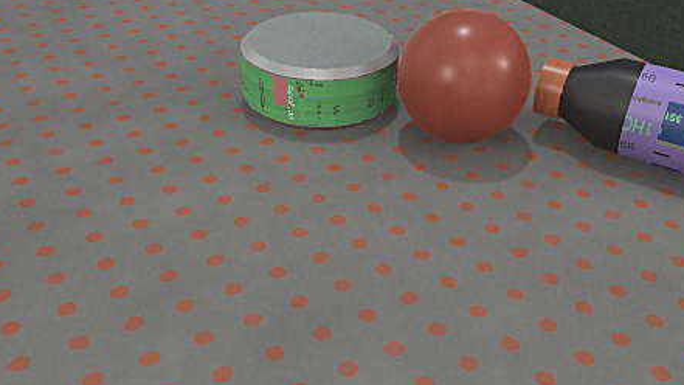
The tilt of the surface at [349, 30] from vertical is 90°.
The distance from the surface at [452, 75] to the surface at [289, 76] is 83 mm.
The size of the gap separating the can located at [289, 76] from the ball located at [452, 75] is 7 mm.
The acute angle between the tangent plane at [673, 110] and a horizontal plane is 54°.
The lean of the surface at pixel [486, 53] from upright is 44°.
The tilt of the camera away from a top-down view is 55°.
